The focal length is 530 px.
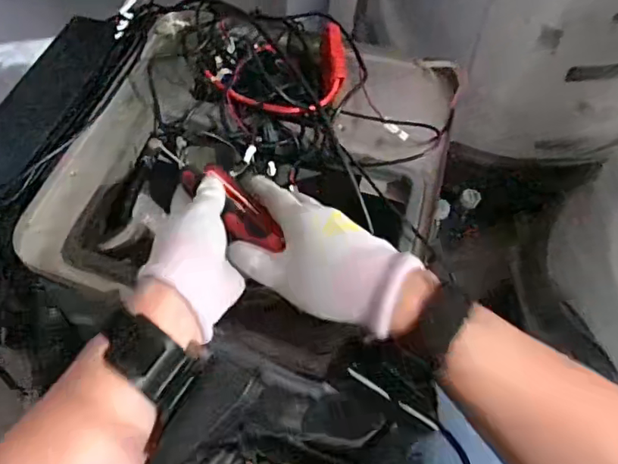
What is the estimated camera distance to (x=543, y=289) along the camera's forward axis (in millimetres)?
869

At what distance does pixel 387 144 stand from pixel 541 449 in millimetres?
325

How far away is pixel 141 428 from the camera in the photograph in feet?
1.025

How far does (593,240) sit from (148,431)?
672 millimetres

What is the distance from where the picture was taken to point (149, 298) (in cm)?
33.0

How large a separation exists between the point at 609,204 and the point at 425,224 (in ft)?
1.181

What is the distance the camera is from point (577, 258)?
2.660 feet

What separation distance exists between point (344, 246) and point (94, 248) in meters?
0.262

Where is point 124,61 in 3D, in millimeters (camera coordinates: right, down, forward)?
(-219, -203, 582)

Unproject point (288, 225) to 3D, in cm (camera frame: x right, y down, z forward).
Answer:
(-1.8, -0.6, 38.6)

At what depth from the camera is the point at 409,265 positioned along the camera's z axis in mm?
345

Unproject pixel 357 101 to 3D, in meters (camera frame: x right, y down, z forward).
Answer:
(0.052, -0.154, 0.619)

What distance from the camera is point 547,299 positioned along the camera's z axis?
860 millimetres

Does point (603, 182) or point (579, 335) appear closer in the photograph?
point (603, 182)

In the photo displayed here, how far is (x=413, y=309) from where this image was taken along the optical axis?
0.332 metres

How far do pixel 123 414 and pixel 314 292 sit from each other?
140mm

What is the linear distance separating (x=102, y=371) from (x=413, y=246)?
0.292 m

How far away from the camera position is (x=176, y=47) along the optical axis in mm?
580

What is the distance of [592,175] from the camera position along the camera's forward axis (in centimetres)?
75.8
